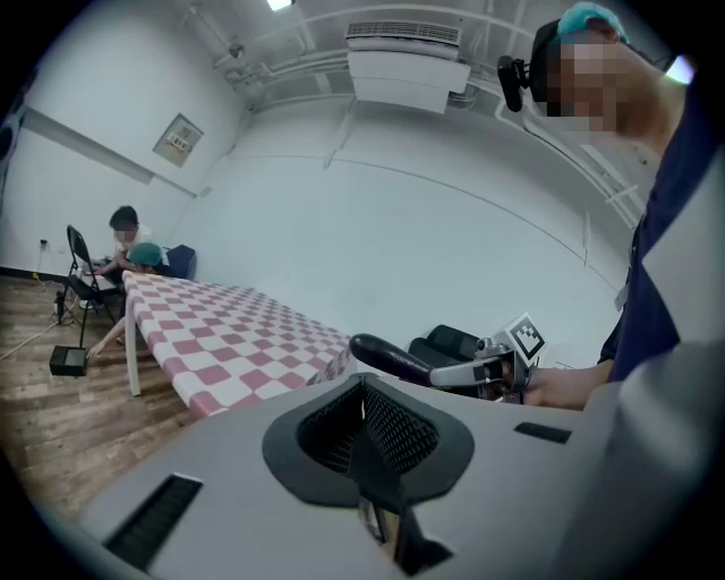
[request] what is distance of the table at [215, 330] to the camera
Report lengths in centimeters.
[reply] It's roughly 51.4 cm from the lens.
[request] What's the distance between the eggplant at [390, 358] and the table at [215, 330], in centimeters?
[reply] It comes to 64.2 cm.
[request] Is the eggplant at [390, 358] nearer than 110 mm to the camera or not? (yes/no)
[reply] no
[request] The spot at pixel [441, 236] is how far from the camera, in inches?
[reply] That's 44.4 in.
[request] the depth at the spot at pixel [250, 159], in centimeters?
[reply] It's 157.0 cm away.
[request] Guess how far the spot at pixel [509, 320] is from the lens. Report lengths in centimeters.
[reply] I'd say 100.4 cm.
